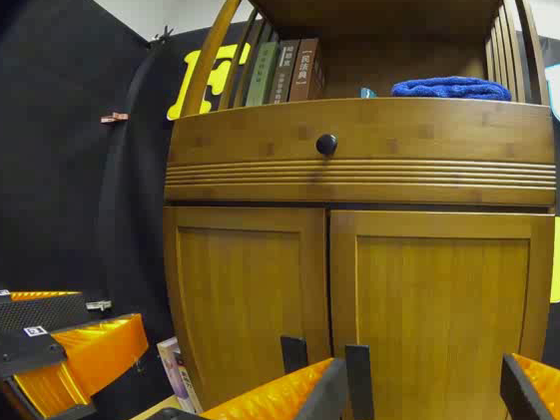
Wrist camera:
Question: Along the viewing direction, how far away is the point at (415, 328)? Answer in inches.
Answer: The depth is 12.9in.

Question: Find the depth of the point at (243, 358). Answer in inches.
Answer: 17.0in or so.

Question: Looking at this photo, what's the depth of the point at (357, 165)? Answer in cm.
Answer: Somewhere near 36.5cm.

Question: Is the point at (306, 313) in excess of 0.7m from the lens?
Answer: No.

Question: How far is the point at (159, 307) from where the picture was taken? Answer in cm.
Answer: Roughly 119.6cm from the viewpoint.

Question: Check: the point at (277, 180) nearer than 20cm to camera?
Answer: No.

